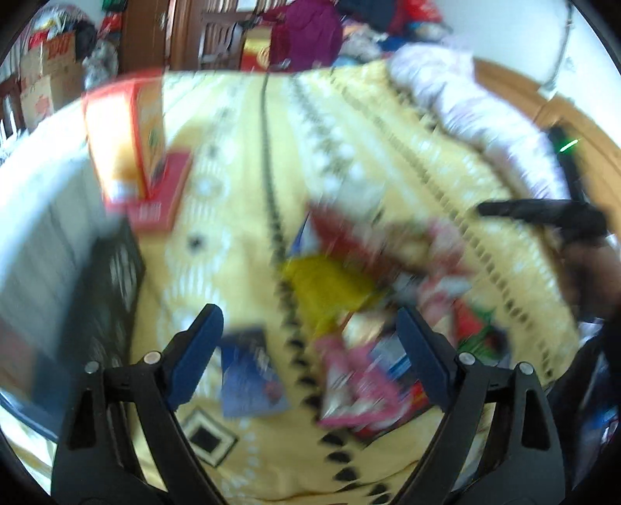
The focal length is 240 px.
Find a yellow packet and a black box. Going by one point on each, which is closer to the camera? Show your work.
Yellow packet: pixel (326, 288), depth ≈ 19.9 cm
Black box: pixel (109, 295), depth ≈ 12.6 cm
Depths: 12.6 < 19.9
Closer to the camera: black box
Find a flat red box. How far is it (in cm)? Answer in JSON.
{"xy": [159, 194], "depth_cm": 24.1}
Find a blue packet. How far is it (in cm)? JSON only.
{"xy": [248, 381], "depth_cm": 14.4}
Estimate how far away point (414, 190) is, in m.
0.385
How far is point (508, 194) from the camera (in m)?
0.419
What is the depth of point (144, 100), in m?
0.172
